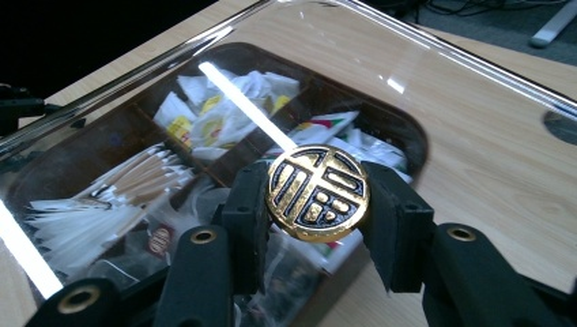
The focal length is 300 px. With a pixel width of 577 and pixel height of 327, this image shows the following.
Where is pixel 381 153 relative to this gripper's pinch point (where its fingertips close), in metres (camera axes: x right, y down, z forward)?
(0.060, -0.016, 0.102)

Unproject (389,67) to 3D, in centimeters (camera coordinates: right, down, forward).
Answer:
(12.1, -11.5, 34.8)

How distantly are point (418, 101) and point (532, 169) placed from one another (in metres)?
0.12

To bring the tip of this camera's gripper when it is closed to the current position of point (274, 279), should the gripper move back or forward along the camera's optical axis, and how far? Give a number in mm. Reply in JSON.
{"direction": "forward", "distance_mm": 53}

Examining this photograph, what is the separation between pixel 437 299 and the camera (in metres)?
0.07

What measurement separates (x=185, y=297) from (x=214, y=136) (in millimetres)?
217

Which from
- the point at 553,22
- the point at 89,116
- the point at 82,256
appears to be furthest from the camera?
the point at 553,22

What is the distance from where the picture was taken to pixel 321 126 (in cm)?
24.0

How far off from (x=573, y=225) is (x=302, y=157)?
23.4 centimetres

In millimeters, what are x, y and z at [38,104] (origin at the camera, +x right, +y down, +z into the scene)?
(-288, -70, 340)

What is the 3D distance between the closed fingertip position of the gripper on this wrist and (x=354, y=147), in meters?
0.12

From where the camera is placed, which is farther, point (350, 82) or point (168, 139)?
point (350, 82)

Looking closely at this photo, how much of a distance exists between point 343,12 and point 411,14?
4.509 feet

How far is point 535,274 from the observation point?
0.646 feet

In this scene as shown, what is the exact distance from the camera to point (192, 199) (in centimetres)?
20.9

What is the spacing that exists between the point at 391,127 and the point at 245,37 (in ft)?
1.01

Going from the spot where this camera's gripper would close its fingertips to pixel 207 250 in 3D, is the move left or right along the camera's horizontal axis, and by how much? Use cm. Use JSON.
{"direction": "left", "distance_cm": 2.6}

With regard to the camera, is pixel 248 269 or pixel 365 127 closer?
pixel 248 269

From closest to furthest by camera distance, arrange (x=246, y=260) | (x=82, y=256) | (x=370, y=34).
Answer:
(x=246, y=260), (x=82, y=256), (x=370, y=34)

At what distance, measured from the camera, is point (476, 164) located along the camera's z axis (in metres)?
0.25

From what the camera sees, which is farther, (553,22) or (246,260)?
(553,22)

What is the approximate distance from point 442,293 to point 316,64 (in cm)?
34.8

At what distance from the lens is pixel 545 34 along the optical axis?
1266 millimetres

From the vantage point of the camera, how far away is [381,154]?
0.699 feet

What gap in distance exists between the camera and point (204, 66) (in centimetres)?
32.0

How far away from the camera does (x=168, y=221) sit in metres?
0.20

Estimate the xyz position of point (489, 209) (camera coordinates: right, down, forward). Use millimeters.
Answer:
(157, 35, 228)
